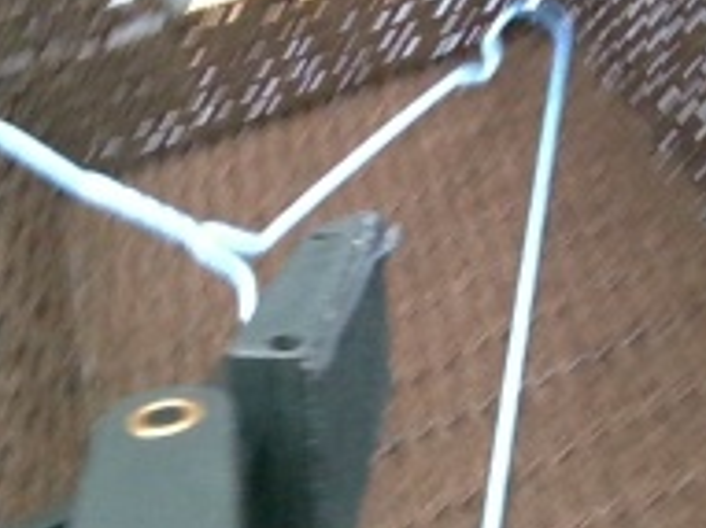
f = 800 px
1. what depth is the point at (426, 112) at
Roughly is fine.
around 37 cm
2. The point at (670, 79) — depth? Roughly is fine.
around 29 cm
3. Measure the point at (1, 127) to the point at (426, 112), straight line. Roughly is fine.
around 18 cm
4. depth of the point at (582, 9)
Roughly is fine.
around 34 cm
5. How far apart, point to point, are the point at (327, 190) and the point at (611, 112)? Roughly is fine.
around 13 cm
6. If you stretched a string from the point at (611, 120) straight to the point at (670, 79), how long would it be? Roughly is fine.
around 5 cm
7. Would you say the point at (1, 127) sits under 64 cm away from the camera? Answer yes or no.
yes
